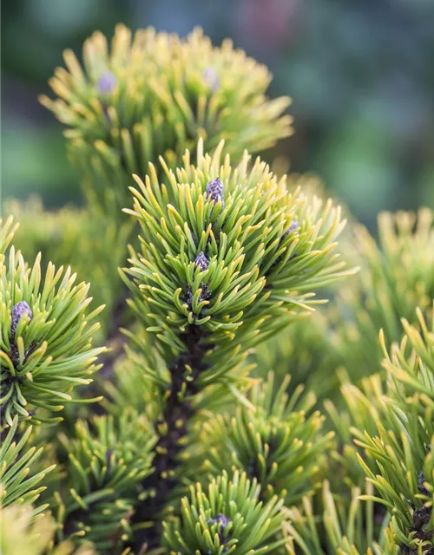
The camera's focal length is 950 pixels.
lens-to-pine branch at (173, 432) distance: 28 centimetres
the purple pine bud at (19, 315) depth estimate: 23 centimetres
sensor-to-pine sprig at (159, 103) distance: 30 centimetres
pixel (147, 422) camera range: 29 centimetres
pixel (337, 355) distance from viewpoint: 33 centimetres
